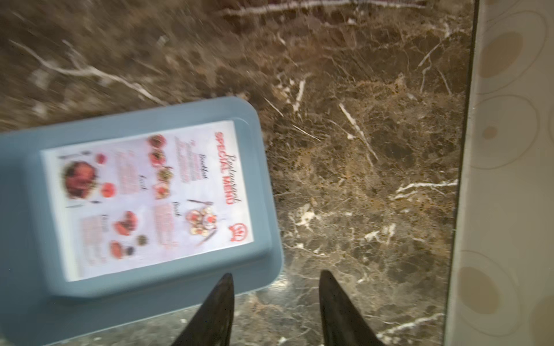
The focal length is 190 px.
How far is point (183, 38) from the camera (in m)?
0.230
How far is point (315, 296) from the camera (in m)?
0.247
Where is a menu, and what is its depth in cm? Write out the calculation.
Pixel: (149, 201)
Edges: (54, 216), (244, 181)
Size in pixels = √((244 - 54)² + (216 - 181)²) = 193 px
Real size ≈ 21.3 cm
Depth = focal length × real size / size in pixels = 190 × 21.3 / 193 = 21.0 cm
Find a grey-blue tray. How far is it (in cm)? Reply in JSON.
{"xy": [50, 310], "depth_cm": 21.1}
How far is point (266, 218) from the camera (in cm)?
23.8
